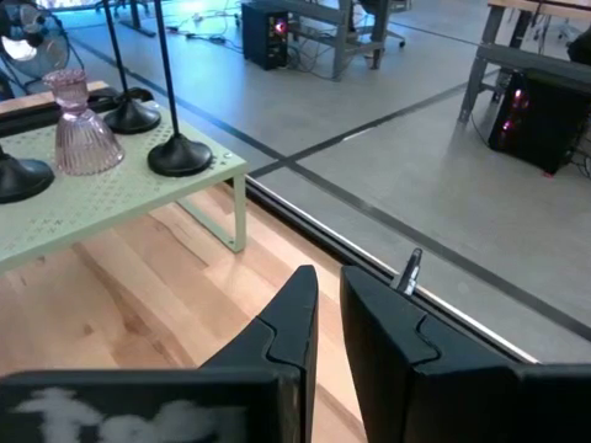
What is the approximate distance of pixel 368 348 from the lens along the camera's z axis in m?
0.080

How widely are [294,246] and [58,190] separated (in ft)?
0.930

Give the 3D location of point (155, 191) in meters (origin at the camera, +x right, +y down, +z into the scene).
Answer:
(-0.135, -0.029, 0.386)

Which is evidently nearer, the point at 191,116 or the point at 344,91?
the point at 191,116

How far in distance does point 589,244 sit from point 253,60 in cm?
294.7

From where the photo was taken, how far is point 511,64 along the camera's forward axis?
236.6 centimetres

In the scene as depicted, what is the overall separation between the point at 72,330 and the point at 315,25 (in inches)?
144.36

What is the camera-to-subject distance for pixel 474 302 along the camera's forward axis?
5.164 feet

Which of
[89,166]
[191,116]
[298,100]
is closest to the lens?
[89,166]

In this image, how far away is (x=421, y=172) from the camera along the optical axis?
2.329 m

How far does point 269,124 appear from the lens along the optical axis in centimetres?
271.4

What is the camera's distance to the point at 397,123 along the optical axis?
2.821 metres

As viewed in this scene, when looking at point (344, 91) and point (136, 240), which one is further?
point (344, 91)

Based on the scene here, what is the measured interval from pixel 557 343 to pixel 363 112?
200.7 cm

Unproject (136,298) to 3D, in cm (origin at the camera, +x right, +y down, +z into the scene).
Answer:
(-18.1, 8.8, 45.5)

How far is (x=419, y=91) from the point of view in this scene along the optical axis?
3308 mm

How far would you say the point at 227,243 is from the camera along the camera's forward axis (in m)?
0.532
